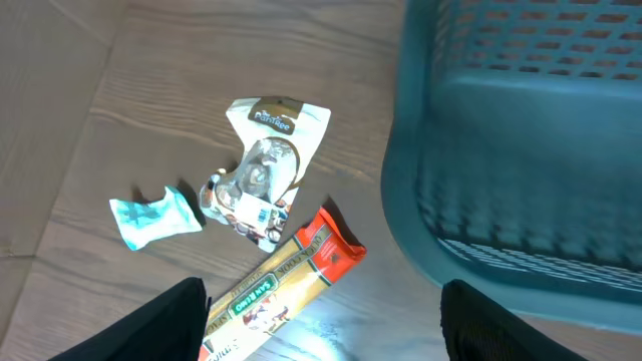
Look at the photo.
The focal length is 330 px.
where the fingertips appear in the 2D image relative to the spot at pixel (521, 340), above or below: Above.
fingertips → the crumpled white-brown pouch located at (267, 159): 39.9 centimeters.
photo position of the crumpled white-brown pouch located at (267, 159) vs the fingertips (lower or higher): Higher.
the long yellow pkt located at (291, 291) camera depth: 43.3 centimeters.
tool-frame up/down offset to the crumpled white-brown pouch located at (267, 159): Down: 11.2 centimeters.
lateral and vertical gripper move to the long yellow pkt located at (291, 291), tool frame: Left: 4.2 centimeters, then down: 25.0 centimeters.
